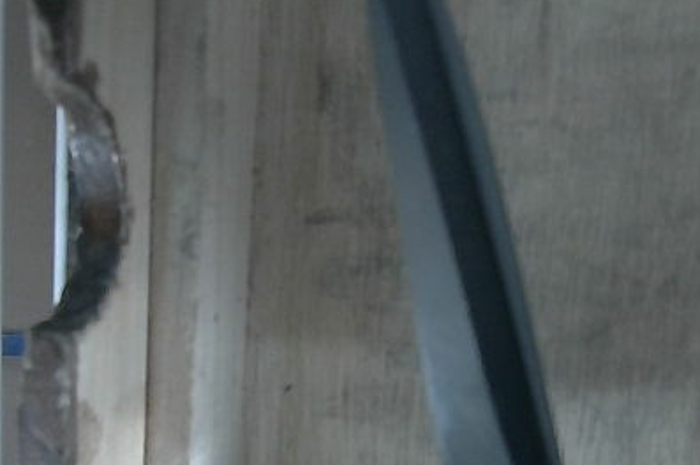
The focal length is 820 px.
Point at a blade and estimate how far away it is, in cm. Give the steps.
Pixel: (498, 450)
Edge pixels: (422, 353), (529, 331)
Apparent size = sqrt((529 - 422)^2 + (353 - 331)^2) = 109 px
Actual size ≈ 1.4 cm
Distance = focal length * actual size / apparent size = 820 * 1.4 / 109 = 10.5 cm
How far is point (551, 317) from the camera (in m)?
0.194
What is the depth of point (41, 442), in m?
0.139
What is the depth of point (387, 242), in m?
0.196
